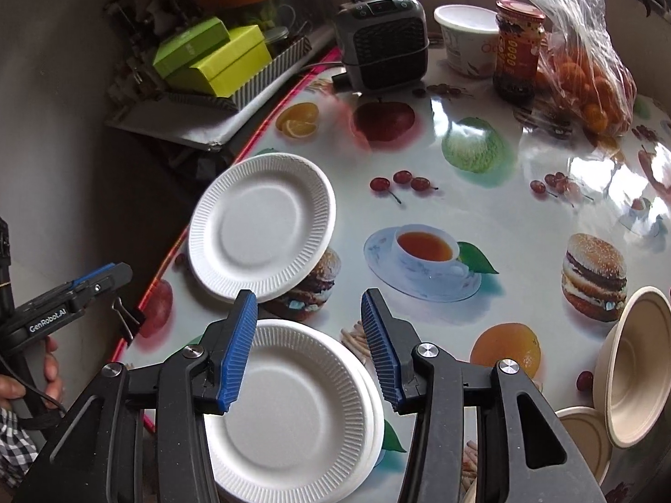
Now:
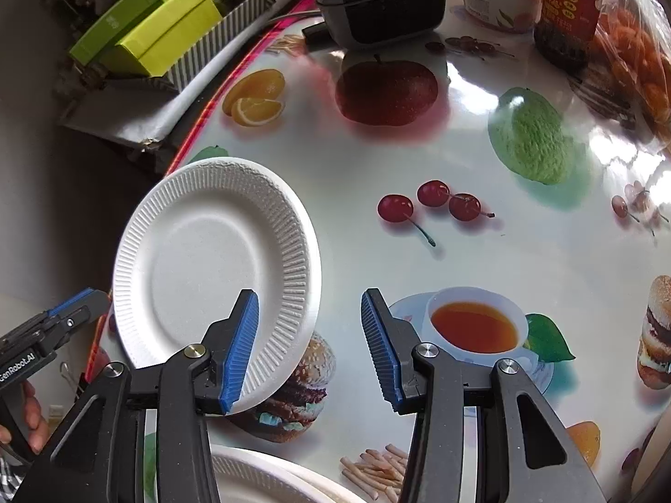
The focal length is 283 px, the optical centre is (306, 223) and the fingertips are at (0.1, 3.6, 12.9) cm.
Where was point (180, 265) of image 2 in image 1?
[244, 216]
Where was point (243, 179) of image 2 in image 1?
[292, 165]
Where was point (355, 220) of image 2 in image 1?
[355, 190]
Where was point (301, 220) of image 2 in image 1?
[328, 188]
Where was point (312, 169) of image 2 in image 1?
[333, 163]
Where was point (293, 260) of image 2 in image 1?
[321, 209]
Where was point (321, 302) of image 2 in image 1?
[334, 233]
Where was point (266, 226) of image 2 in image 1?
[306, 190]
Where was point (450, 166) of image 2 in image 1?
[415, 162]
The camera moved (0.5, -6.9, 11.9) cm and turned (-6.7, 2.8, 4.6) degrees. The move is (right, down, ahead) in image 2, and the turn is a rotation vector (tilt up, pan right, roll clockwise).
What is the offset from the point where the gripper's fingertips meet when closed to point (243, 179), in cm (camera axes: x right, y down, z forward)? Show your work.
In image 1: (292, 165)
Lens distortion: small
With the camera's turn undone = (292, 165) rotated by (6.7, -2.8, -4.6) degrees = (271, 131)
Parallax in y = 131 − 179 = -48 px
Pixels from centre = 131 − 223 = -92 px
Depth = (focal length × move down − pixels from centre × move ahead) / parallax = (283 × (-6.9) − (-92) × 11.9) / (-48) = (-1952.7 − (-1094.8)) / (-48) = -857.9 / (-48) = 17.9 cm
Right of the camera = (x − centre x) × depth / focal length = (243 − 306) × 17.9 / 283 = -4.0 cm
Down from the camera = (y − centre y) × depth / focal length = (179 − 223) × 17.9 / 283 = -2.8 cm
Offset = (right, down, depth) − fingertips = (-4.0, -2.8, 17.9) − (0.1, 3.6, 12.9) = (-4.1, -6.4, 5.0) cm
Would closing now pinch that exact spot? no
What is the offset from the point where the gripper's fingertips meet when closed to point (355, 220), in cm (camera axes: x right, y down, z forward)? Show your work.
In image 1: (355, 190)
Lens distortion: small
With the camera's turn undone = (355, 190) rotated by (6.7, -2.8, -4.6) degrees = (338, 153)
Parallax in y = 153 − 220 = -67 px
Pixels from centre = 153 − 223 = -70 px
Depth = (focal length × move down − pixels from centre × move ahead) / parallax = (283 × (-6.9) − (-70) × 11.9) / (-67) = (-1952.7 − (-833)) / (-67) = -1119.7 / (-67) = 16.7 cm
Right of the camera = (x − centre x) × depth / focal length = (355 − 306) × 16.7 / 283 = 2.9 cm
Down from the camera = (y − centre y) × depth / focal length = (220 − 223) × 16.7 / 283 = -0.2 cm
Offset = (right, down, depth) − fingertips = (2.9, -0.2, 16.7) − (0.1, 3.6, 12.9) = (2.8, -3.8, 3.8) cm
Would closing now pinch that exact spot? no
